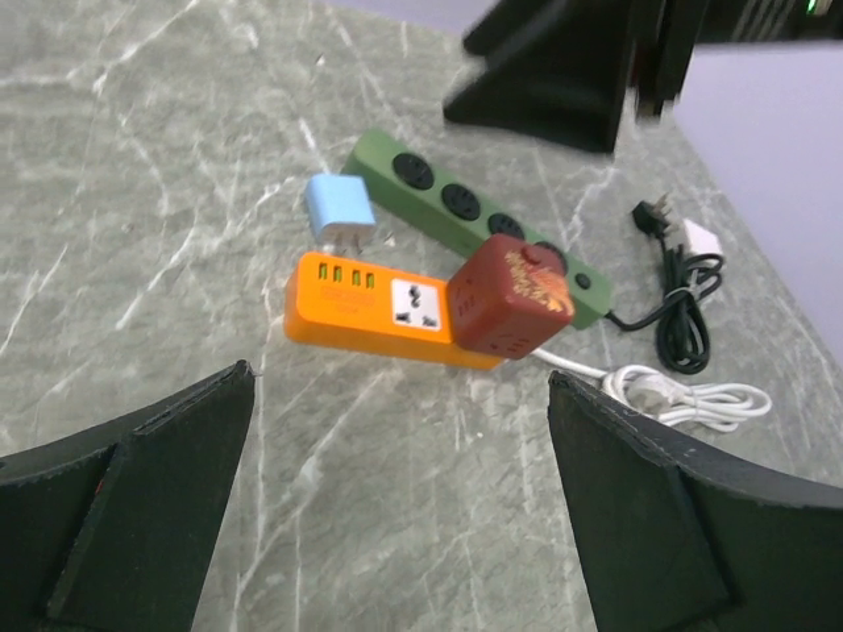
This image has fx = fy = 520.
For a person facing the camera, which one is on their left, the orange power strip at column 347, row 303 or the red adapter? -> The red adapter.
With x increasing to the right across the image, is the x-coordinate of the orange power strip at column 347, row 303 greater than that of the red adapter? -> No.
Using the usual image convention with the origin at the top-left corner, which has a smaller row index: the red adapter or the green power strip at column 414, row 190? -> The green power strip.
